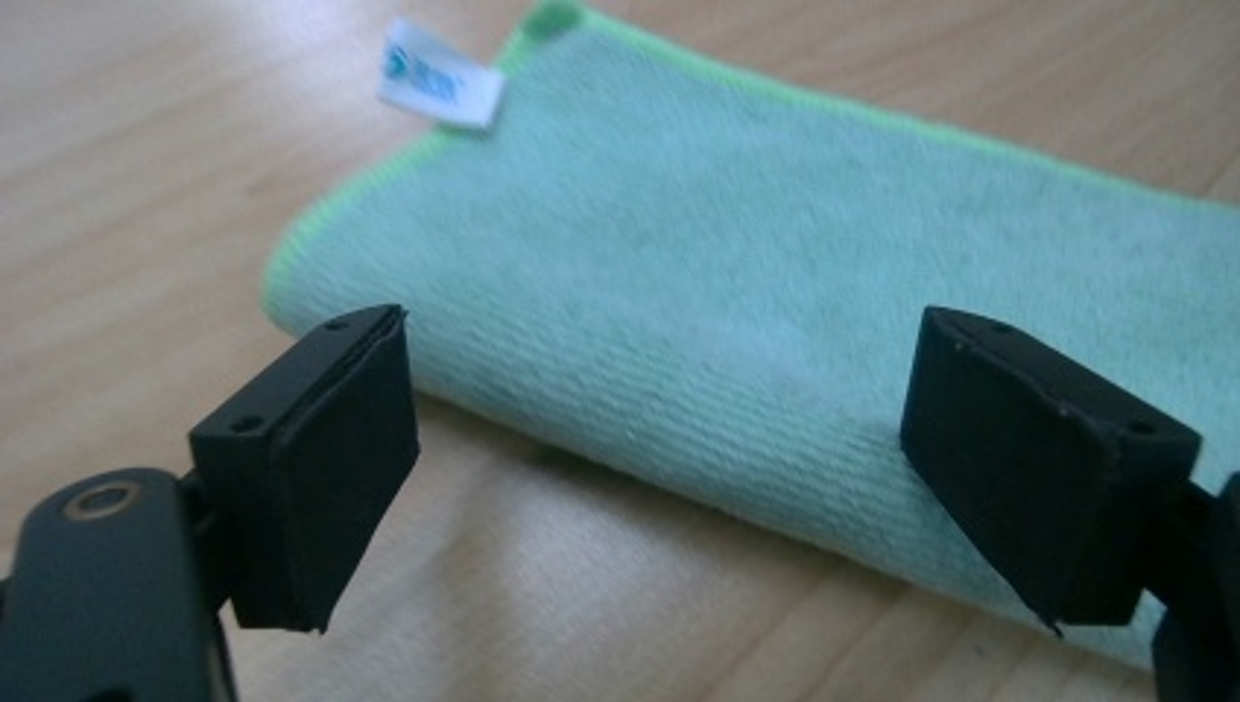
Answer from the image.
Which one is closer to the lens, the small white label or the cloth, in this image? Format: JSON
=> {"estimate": "cloth"}
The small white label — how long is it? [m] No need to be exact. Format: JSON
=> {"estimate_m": 0.03}
